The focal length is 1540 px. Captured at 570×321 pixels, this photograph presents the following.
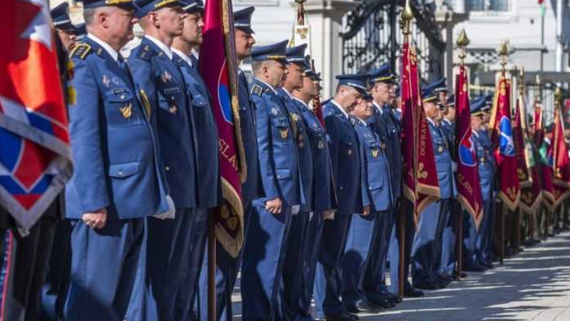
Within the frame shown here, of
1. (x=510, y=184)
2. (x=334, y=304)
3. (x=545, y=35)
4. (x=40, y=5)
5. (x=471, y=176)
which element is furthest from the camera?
(x=545, y=35)

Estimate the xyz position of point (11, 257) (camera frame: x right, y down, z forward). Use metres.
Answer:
(-1.01, 0.36, 5.67)

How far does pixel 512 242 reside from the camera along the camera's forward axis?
19.4 metres

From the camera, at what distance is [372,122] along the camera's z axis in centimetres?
1202

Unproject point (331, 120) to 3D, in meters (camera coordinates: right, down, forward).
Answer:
(0.34, -0.29, 11.20)

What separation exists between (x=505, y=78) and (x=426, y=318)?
774 cm

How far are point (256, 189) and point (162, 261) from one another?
189 cm

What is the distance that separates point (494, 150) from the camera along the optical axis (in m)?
17.5

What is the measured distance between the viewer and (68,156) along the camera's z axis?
5.52m

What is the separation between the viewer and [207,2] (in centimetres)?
831

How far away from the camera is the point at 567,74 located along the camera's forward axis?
106 ft

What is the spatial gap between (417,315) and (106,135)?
198 inches

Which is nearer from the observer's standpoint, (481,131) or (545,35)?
(481,131)

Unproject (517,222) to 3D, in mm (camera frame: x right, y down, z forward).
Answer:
(2881, 762, 19119)

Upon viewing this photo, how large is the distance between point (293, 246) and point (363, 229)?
1854 mm

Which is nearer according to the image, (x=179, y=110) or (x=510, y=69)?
(x=179, y=110)

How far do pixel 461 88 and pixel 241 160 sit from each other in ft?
25.1

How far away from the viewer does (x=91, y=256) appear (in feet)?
22.2

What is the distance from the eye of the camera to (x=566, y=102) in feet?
106

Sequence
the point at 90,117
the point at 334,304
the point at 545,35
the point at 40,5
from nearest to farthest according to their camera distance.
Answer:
the point at 40,5, the point at 90,117, the point at 334,304, the point at 545,35

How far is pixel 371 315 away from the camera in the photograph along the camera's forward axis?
37.5 ft

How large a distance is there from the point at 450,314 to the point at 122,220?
5.15 m
